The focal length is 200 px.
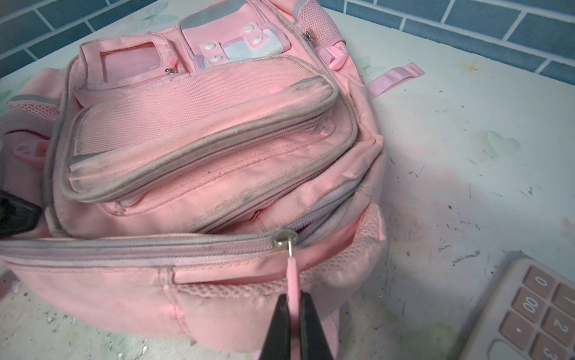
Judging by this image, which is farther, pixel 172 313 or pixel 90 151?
pixel 90 151

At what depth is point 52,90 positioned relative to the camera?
0.759 feet

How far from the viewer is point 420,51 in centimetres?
32.7

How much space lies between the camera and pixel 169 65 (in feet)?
0.85

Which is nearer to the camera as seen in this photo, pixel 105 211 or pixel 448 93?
pixel 105 211

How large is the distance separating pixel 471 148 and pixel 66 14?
2.567 feet

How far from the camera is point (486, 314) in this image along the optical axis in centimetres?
15.3

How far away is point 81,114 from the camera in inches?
7.45

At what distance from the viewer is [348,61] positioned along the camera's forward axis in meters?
0.26

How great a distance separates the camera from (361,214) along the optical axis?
0.460 feet

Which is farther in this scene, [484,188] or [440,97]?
[440,97]

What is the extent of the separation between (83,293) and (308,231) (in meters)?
0.13

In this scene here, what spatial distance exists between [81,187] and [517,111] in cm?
45.8

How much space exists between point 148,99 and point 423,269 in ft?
0.98

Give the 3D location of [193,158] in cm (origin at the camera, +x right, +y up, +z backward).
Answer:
(-7.0, 2.0, -14.2)

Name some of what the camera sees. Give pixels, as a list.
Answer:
- metal slider (282, 240)
- pink-keyed calculator (538, 314)

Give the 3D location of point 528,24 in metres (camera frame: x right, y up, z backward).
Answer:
(0.332, 0.217, -0.285)

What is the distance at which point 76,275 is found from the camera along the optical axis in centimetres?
10.3
